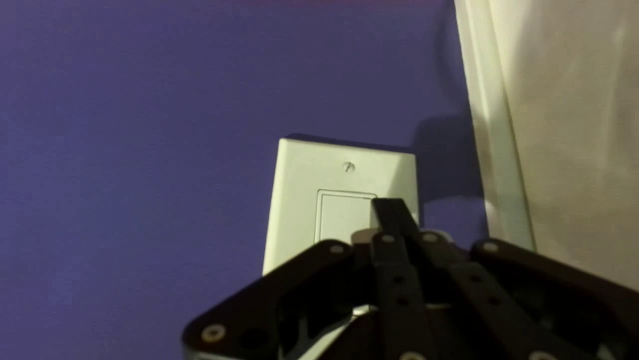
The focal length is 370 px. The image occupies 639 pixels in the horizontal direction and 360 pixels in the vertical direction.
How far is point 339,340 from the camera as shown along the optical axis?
0.086 metres

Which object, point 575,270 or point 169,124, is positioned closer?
point 575,270

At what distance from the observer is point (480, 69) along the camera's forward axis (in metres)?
0.237

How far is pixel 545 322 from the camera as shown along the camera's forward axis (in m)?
0.105

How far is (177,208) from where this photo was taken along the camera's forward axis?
18.8 centimetres

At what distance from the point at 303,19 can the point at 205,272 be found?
0.172 meters

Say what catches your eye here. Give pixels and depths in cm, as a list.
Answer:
- light switch [344, 213]: 19.8 cm

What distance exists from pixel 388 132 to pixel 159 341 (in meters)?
0.164

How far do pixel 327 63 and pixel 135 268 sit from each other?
161 mm

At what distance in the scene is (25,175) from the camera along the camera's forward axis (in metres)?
0.182

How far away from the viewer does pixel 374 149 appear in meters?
0.217

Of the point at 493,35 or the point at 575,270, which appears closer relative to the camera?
the point at 575,270

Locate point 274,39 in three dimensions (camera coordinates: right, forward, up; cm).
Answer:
(-3.0, 23.6, 9.2)

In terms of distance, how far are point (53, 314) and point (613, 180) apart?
244 millimetres

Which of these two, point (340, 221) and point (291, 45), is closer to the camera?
point (340, 221)

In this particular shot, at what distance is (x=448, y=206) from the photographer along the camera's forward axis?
21.3 cm

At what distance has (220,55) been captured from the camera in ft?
0.739

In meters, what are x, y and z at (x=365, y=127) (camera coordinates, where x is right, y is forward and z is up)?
(0.026, 0.223, 0.033)
